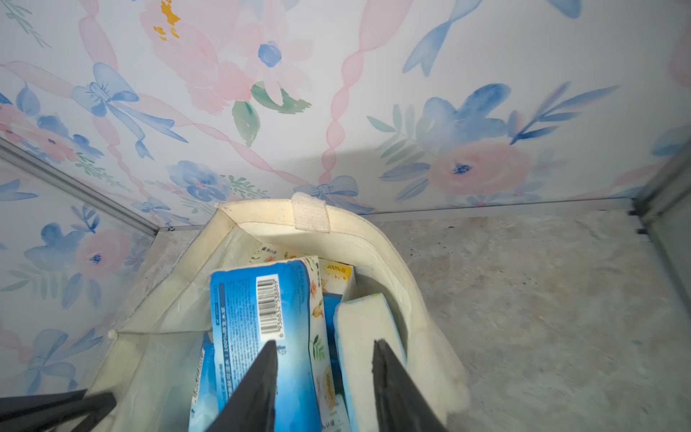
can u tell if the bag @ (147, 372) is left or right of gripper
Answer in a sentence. Relative to my fingers, the bag @ (147, 372) is on my left.
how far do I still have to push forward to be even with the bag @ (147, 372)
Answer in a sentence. In the pointing direction, the distance still to close between the jaws and the bag @ (147, 372) is 9.5cm.
